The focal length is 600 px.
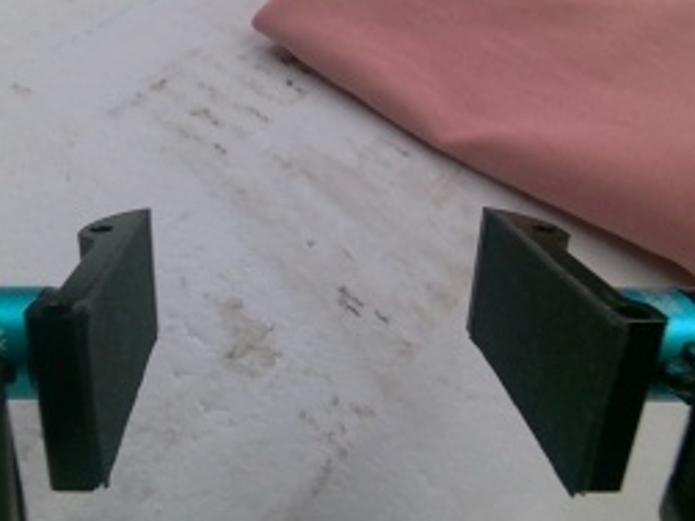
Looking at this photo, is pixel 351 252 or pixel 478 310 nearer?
pixel 478 310

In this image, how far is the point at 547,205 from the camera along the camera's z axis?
0.690 ft

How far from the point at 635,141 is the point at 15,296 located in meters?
0.189

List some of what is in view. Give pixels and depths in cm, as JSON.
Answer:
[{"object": "cloth", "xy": [588, 70], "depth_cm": 22.4}]

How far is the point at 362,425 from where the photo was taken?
14.5 centimetres

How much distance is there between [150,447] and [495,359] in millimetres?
75

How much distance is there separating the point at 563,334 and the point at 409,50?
6.30 inches

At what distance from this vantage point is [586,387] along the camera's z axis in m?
0.084

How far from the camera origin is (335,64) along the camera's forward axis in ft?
0.708

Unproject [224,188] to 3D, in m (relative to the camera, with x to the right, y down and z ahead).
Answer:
(-0.038, -0.022, 0.180)

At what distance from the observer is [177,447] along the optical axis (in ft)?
0.423

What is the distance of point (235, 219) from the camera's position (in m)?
0.174

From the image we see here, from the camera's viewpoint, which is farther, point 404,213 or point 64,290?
point 404,213

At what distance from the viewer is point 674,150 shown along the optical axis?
0.198 meters

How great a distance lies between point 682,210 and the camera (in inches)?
7.49

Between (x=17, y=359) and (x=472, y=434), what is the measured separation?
111mm

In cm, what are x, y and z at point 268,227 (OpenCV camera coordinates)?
(-2.4, -1.0, 17.5)

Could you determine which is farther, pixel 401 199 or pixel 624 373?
pixel 401 199
